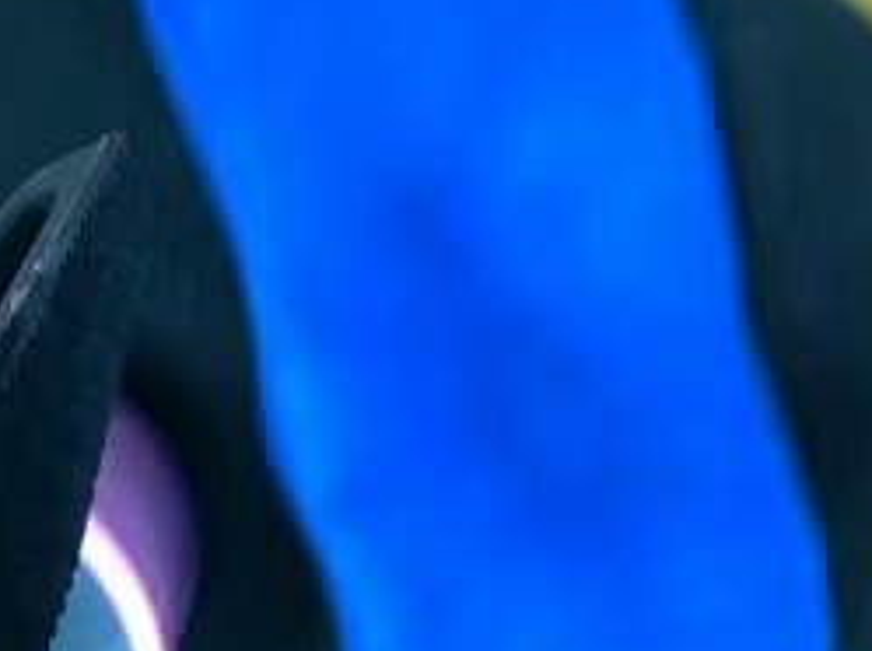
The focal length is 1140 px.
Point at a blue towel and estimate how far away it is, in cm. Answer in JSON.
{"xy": [425, 43], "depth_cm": 18.7}
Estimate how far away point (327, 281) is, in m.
0.192
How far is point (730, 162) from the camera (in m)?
0.232
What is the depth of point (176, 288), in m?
0.228
